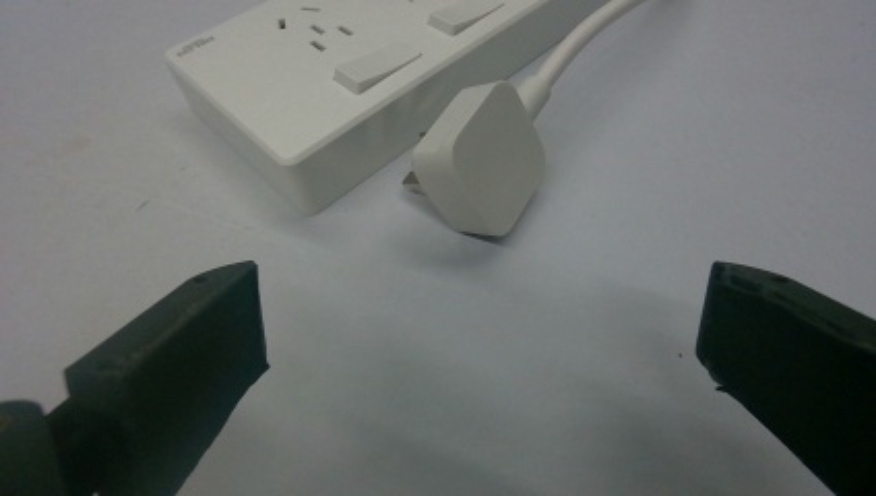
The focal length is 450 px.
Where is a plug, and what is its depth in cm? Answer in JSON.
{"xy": [480, 156], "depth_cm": 12.2}
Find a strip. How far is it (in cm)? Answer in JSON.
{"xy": [341, 71], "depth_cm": 14.9}
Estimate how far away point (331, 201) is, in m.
0.152
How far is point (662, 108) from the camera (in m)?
0.171
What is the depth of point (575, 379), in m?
0.115
